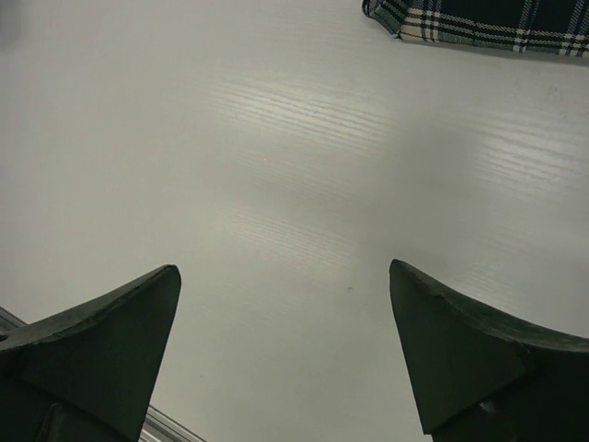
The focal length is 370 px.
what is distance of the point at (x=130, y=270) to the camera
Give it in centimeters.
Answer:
It's about 40.9 cm away.
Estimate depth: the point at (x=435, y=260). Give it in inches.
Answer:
10.6 in, roughly.
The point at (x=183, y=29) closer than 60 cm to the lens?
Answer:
Yes
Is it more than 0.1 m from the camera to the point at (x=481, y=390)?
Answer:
No
